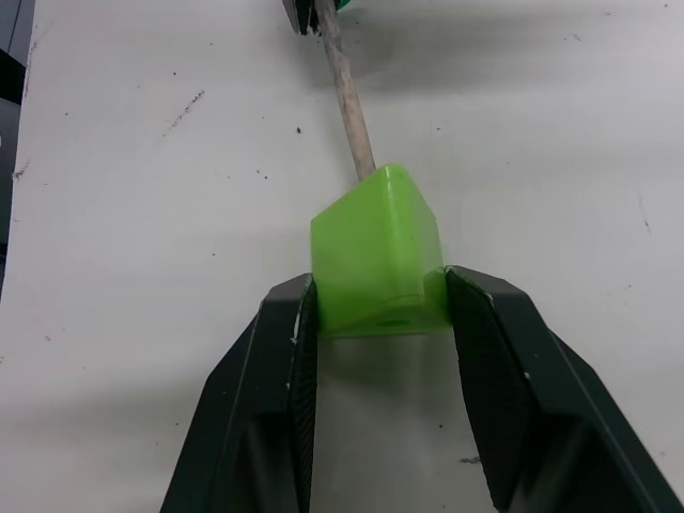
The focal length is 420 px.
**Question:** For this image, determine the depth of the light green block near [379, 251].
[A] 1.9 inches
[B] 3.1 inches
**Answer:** [B]

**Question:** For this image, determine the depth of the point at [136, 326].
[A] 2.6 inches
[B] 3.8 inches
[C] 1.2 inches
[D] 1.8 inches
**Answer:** [B]

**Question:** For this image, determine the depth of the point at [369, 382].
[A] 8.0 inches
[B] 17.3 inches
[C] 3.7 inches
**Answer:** [C]

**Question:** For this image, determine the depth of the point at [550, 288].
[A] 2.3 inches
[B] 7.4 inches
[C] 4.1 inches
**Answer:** [C]

